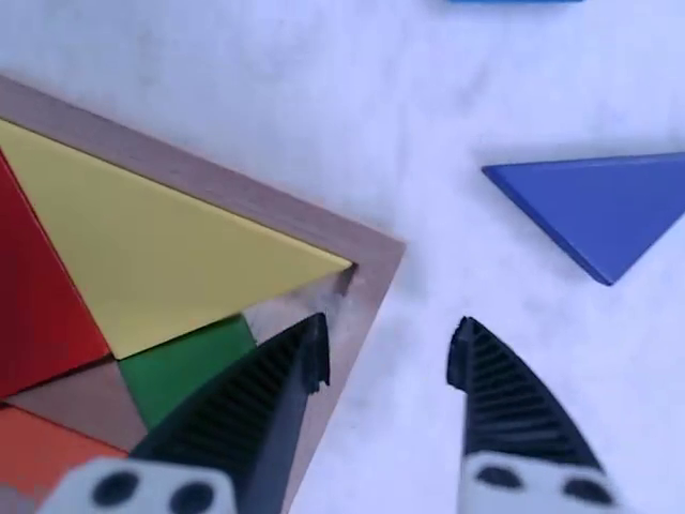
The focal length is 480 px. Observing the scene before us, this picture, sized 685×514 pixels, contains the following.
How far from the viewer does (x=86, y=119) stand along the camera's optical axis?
12.5cm

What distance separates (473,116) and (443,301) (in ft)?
0.179

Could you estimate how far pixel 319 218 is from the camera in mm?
129

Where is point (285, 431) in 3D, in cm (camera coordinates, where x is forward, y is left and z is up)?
(9.9, 1.0, -3.7)

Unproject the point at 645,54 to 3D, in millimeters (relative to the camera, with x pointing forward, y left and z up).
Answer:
(135, -86, 54)

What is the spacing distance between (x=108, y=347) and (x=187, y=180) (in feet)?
0.175

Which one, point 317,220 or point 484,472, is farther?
point 317,220

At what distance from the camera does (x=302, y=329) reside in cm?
11.9

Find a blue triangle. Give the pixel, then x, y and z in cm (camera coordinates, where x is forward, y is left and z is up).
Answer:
(594, 209), at (13.4, -7.1, 1.1)

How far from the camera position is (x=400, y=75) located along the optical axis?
0.442 feet

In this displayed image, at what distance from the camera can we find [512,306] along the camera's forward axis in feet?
0.488

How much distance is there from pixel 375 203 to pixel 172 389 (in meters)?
0.079

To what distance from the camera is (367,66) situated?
13.4 centimetres

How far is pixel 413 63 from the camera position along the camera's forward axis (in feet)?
0.440

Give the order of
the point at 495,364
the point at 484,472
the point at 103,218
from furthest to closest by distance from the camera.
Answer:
the point at 103,218 > the point at 495,364 > the point at 484,472

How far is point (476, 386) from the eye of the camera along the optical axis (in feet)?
0.319

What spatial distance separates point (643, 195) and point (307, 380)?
104mm
